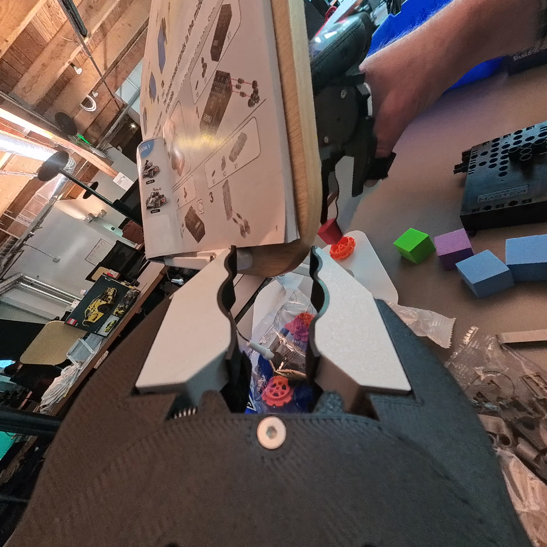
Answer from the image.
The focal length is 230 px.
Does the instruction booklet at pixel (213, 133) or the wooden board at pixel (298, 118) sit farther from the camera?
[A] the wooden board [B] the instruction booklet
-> [B] the instruction booklet
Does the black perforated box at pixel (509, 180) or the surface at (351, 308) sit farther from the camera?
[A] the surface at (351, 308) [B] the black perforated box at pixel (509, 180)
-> [B] the black perforated box at pixel (509, 180)
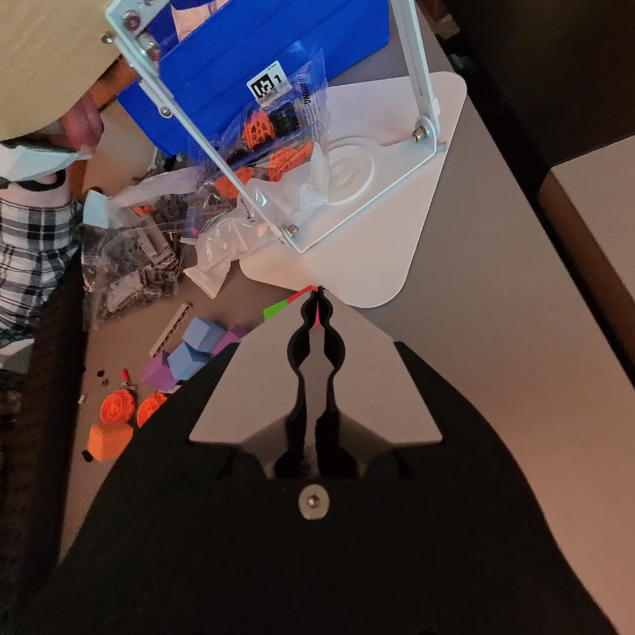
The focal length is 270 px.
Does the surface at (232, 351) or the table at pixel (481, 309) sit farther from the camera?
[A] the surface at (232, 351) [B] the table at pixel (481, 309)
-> [B] the table at pixel (481, 309)
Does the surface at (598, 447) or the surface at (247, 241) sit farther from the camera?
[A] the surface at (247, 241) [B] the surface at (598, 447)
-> [A] the surface at (247, 241)
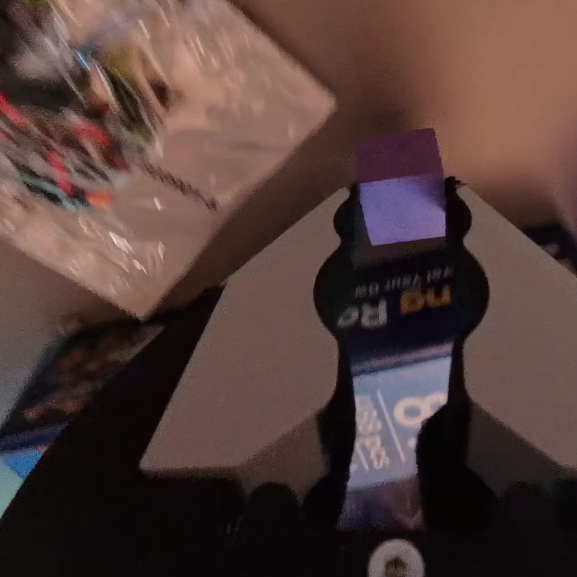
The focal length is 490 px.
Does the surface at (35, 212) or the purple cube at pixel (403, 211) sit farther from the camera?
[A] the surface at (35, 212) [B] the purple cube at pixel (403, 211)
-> [A] the surface at (35, 212)
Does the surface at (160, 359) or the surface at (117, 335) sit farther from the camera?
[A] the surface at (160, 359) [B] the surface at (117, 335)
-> [B] the surface at (117, 335)
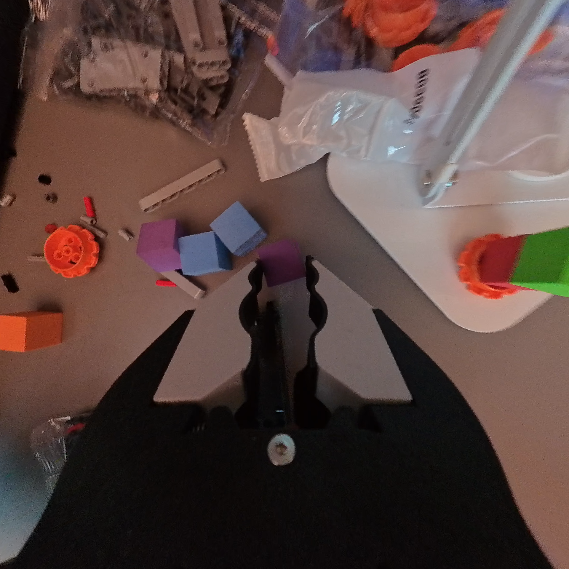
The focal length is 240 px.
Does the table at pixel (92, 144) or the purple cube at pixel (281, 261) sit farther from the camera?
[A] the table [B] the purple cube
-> [A] the table
